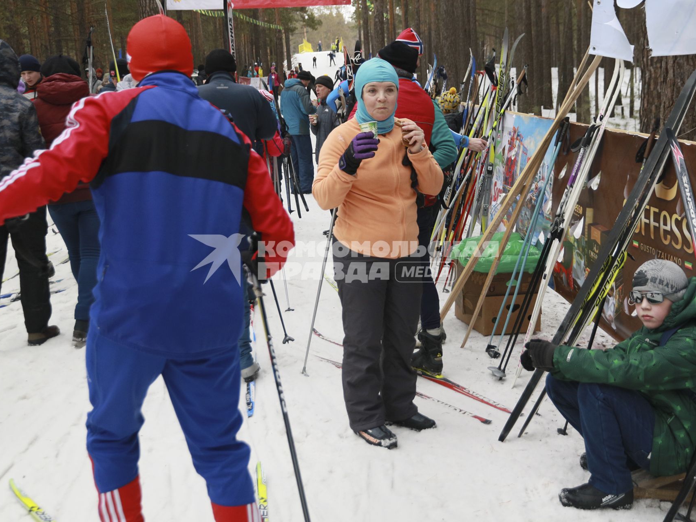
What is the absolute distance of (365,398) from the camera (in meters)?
3.29

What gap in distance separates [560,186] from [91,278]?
11.5ft

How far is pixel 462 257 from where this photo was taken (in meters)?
4.90

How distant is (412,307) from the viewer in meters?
3.26

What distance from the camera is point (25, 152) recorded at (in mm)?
4331

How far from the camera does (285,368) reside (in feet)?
14.0

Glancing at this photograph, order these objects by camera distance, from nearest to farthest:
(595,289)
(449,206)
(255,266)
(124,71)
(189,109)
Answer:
(189,109)
(255,266)
(595,289)
(449,206)
(124,71)

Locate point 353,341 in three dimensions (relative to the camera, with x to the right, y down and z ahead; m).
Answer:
(0.03, 0.41, 3.21)

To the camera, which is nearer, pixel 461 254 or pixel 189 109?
pixel 189 109

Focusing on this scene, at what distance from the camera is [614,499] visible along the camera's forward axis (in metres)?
2.64

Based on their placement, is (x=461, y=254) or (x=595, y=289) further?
(x=461, y=254)

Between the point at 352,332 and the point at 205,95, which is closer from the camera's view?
the point at 352,332

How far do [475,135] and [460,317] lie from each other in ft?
6.29

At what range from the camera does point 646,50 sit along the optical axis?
4092 millimetres

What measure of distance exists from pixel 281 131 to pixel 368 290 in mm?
4501

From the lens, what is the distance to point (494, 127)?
557 cm

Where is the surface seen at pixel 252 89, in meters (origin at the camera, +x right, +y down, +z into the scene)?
(-0.66, -1.18, 4.36)

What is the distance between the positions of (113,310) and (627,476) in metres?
2.15

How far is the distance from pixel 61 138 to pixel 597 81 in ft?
49.1

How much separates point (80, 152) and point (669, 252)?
2785mm

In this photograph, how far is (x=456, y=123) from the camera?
6.52m

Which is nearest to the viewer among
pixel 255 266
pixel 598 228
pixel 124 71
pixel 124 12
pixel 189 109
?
pixel 189 109

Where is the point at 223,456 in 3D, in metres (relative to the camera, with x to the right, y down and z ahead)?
(-0.41, 0.64, 2.08)
